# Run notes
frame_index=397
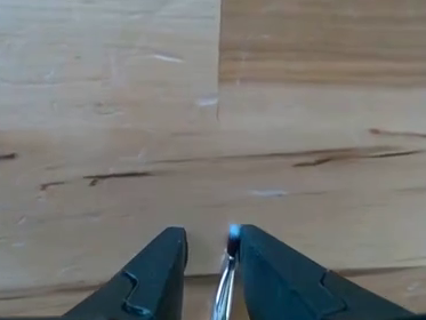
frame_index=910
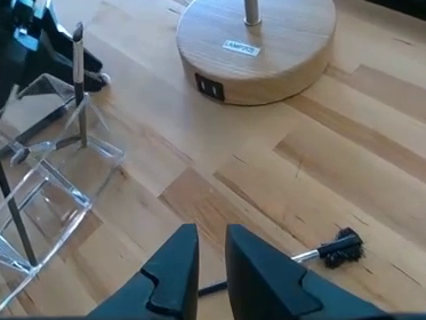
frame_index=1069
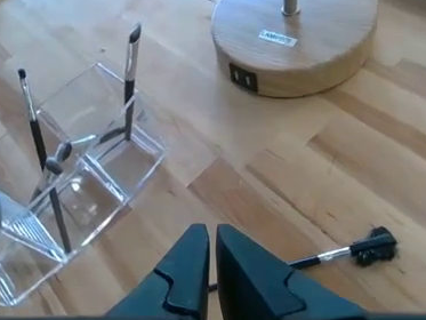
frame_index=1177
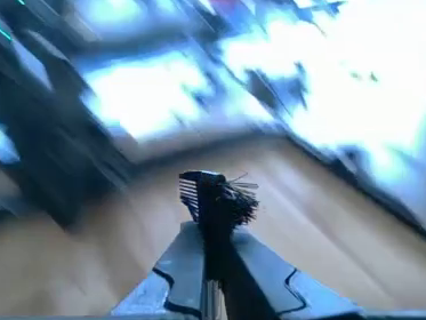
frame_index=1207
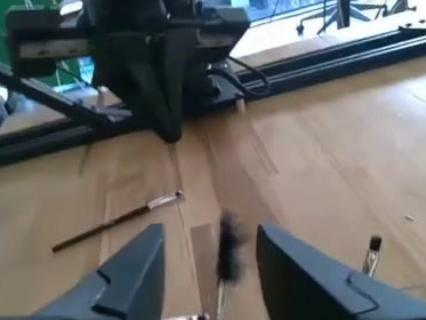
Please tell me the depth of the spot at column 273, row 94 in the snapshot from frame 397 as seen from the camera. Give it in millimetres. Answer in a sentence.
The estimated depth of the spot at column 273, row 94 in the snapshot from frame 397 from the camera is 98 millimeters.
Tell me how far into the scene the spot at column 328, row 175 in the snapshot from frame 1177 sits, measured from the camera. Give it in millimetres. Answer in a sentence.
From the lens, the spot at column 328, row 175 in the snapshot from frame 1177 is about 610 millimeters away.
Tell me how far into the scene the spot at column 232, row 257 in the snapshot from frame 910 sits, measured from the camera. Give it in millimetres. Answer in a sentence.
The z-distance from the camera to the spot at column 232, row 257 in the snapshot from frame 910 is 92 millimeters.
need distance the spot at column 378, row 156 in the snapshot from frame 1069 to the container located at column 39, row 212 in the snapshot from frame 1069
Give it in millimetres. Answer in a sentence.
Going straight from the spot at column 378, row 156 in the snapshot from frame 1069 to the container located at column 39, row 212 in the snapshot from frame 1069 covers 280 millimeters.
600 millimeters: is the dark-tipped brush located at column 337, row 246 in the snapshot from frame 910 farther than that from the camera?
No
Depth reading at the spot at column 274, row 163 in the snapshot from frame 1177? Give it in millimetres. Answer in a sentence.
The camera is separated from the spot at column 274, row 163 in the snapshot from frame 1177 by 650 millimeters.
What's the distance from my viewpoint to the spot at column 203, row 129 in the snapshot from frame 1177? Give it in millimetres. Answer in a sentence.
Along the camera's viewing axis, the spot at column 203, row 129 in the snapshot from frame 1177 is 743 millimeters out.
